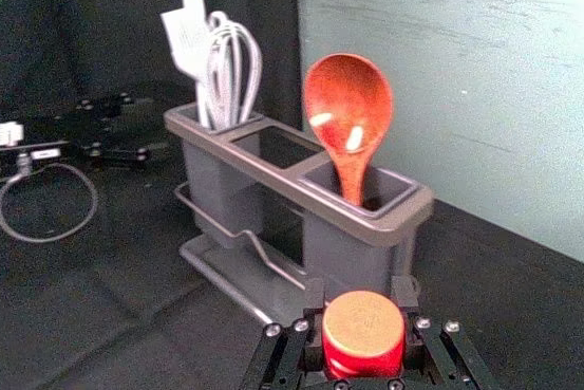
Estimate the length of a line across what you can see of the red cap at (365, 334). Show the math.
True size ≈ 2.6 cm
Edge pixels: (322, 334), (406, 334)
Size in the image = 406 − 322 = 84 px
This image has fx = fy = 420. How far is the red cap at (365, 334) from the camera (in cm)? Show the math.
Depth = focal length × true size ÷ size in the image = 420 × 2.6 ÷ 84 = 13.0 cm
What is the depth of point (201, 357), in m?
0.332
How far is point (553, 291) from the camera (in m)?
0.397
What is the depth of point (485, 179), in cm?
81.4
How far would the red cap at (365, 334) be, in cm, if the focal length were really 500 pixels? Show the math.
Depth = focal length × true size ÷ size in the image = 500 × 2.6 ÷ 84 = 15.5 cm
